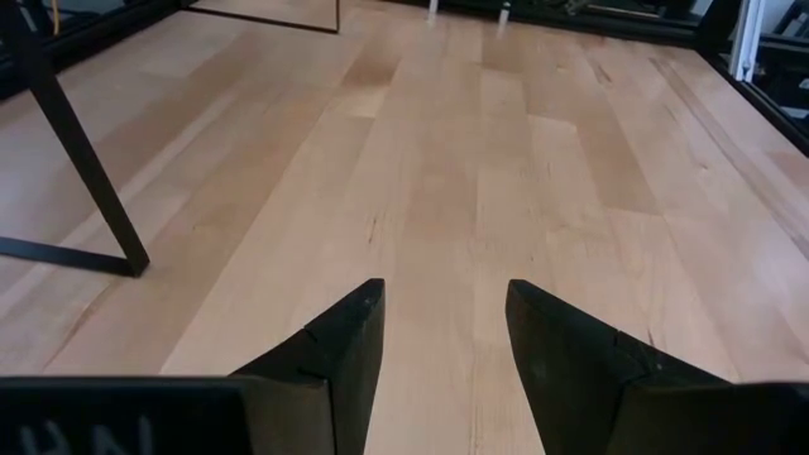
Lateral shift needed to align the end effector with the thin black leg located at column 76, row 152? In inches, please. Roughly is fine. Laterally, the thin black leg located at column 76, row 152 lies away from the gripper tips by 6 in to the left.
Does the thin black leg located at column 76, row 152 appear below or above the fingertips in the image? In the image, the thin black leg located at column 76, row 152 is above the fingertips.
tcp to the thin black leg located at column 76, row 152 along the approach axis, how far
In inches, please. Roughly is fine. The remaining forward travel before the fingers are even with the thin black leg located at column 76, row 152 is 3 in.
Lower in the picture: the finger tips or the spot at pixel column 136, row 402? In the picture, the spot at pixel column 136, row 402 appears lower than the finger tips.
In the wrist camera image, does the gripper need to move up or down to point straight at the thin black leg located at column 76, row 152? In the camera picture, the vertical way to aim at the thin black leg located at column 76, row 152 is up.
